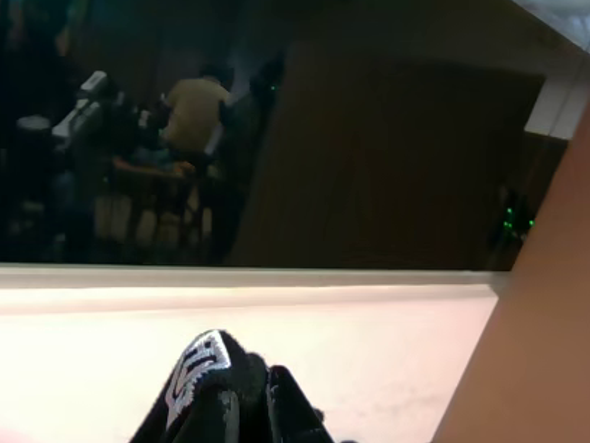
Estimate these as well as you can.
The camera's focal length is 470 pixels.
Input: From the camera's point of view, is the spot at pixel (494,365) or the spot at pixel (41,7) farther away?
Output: The spot at pixel (494,365) is farther.
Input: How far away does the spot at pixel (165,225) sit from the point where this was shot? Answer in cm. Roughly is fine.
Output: That's 48 cm.
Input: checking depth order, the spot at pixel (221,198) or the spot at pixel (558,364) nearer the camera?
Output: The spot at pixel (221,198), by the look of it.
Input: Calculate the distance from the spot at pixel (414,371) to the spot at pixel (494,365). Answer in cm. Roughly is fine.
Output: Best guess: 18 cm.
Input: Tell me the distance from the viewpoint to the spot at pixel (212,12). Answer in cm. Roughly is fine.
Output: Roughly 43 cm from the viewpoint.
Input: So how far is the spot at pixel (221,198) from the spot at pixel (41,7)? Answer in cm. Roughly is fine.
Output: About 24 cm apart.
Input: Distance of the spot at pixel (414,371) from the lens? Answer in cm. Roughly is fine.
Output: The depth is 86 cm.
